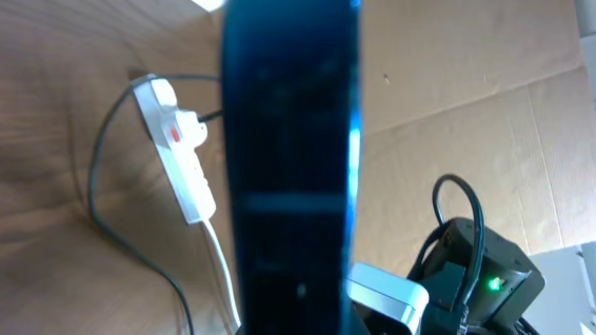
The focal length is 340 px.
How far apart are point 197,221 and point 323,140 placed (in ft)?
1.623

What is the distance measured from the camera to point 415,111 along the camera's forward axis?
82.6 cm

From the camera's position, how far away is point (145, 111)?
1.496 ft

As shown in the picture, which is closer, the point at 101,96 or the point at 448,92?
the point at 101,96

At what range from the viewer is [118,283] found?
0.333 meters

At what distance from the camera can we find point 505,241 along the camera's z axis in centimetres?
24.3

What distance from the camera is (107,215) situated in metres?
0.348

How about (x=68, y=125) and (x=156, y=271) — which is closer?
(x=68, y=125)

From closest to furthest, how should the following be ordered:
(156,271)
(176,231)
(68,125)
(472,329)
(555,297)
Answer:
1. (472,329)
2. (68,125)
3. (156,271)
4. (176,231)
5. (555,297)

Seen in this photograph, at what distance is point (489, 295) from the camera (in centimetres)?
21.2

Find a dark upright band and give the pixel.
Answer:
(291, 174)

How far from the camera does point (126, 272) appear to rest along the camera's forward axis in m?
0.348

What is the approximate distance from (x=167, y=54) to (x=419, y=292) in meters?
0.565

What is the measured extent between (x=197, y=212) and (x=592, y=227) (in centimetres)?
91.4

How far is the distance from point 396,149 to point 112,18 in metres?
0.648

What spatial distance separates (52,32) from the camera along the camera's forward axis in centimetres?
35.1

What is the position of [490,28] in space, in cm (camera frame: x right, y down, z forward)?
(43.5, -31.3, 76.0)

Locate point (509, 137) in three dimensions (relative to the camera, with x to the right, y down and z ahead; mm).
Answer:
(504, -72, 796)
